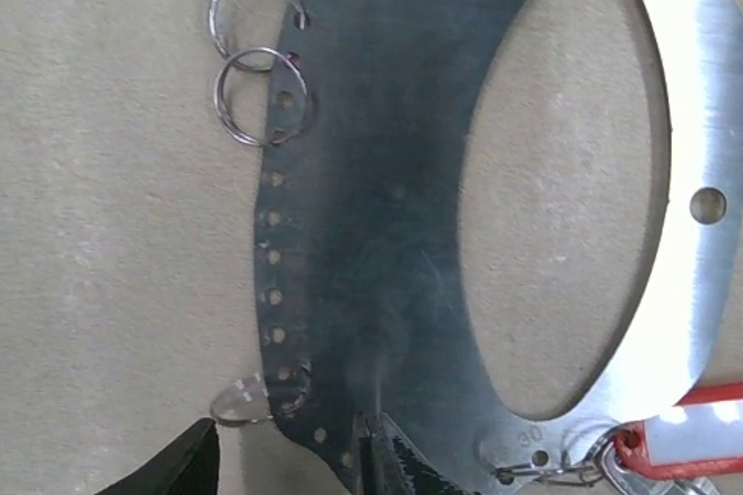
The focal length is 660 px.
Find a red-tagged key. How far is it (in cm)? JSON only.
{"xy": [737, 428], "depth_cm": 16.5}
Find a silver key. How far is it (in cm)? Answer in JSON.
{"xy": [696, 494], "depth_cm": 16.9}
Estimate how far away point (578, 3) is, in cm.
16.3
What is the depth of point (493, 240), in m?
0.166
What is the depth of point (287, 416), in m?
0.167
